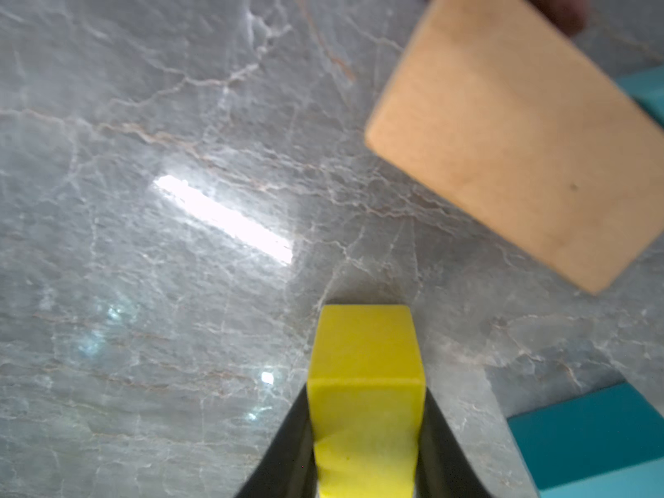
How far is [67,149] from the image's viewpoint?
0.279 feet

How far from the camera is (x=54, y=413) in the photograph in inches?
5.08

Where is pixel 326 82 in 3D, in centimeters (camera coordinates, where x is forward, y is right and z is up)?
(7.2, -0.1, 4.0)

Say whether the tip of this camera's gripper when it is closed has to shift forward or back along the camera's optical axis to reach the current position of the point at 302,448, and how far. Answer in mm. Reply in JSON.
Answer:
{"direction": "back", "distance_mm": 25}

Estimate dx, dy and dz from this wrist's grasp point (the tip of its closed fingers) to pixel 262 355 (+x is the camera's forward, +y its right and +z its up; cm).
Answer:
(1.4, -3.7, 1.1)

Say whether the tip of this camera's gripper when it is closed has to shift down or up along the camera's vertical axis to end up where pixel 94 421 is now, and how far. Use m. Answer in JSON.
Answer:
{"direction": "down", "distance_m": 0.018}

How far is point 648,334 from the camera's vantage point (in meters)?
0.094

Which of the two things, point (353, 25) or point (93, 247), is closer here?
point (353, 25)

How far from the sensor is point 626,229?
5.1 cm

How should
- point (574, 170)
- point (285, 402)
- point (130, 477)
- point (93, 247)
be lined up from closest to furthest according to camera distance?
1. point (574, 170)
2. point (93, 247)
3. point (285, 402)
4. point (130, 477)

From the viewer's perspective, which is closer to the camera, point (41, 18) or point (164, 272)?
point (41, 18)

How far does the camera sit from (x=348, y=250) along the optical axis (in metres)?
0.089

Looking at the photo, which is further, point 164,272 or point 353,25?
point 164,272

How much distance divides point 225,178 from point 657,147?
0.098 m

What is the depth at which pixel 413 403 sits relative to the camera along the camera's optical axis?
0.068 meters

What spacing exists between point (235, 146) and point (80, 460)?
0.154 m

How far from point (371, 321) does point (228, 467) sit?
10.7 cm

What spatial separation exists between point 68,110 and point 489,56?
10.2 centimetres

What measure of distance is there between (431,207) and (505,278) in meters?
0.036

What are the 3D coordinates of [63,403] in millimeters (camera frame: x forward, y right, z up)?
(126, -106, -57)

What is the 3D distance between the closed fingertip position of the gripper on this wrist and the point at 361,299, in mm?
32

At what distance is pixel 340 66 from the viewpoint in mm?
70

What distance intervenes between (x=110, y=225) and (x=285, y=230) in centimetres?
5.3

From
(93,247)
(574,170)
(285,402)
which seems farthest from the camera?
(285,402)

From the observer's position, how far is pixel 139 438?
0.436 feet

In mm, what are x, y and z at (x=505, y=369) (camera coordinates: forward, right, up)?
(105, 69, -44)

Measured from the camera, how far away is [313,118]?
75 millimetres
